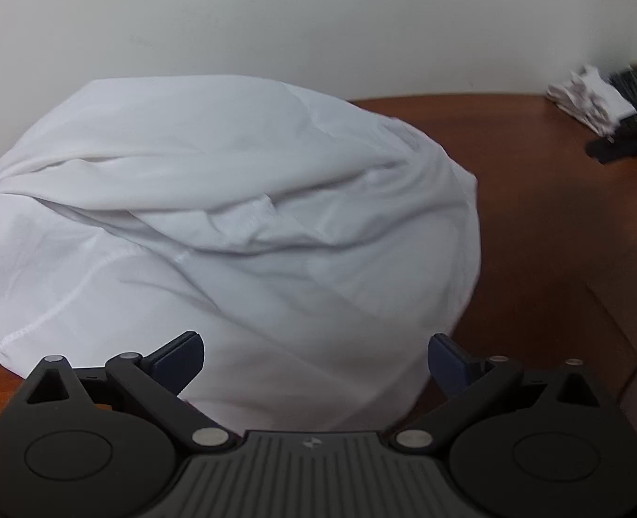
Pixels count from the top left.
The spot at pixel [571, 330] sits 11.4 inches from the camera.
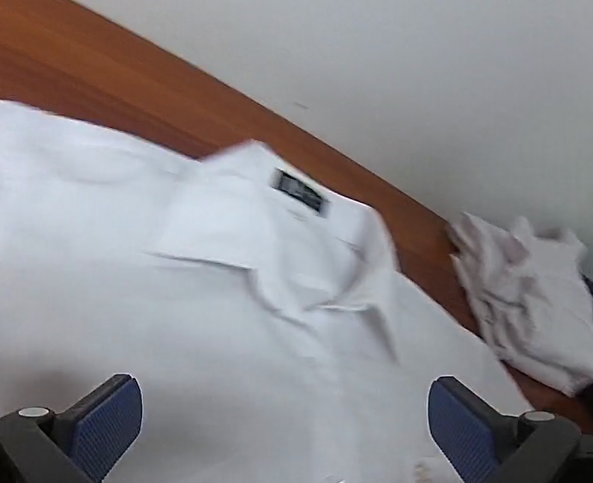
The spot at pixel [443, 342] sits 18.7 inches from the camera.
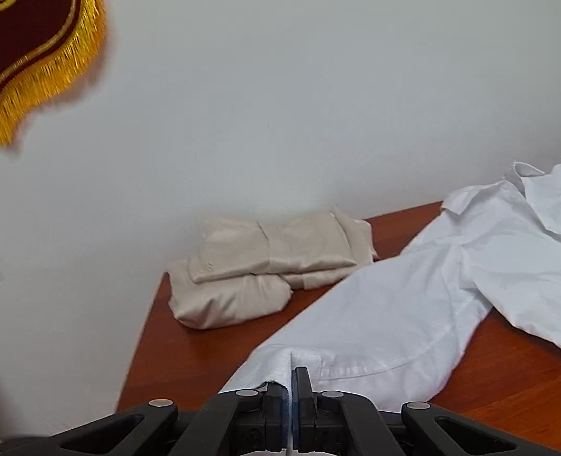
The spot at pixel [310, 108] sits 29.3 inches from the camera.
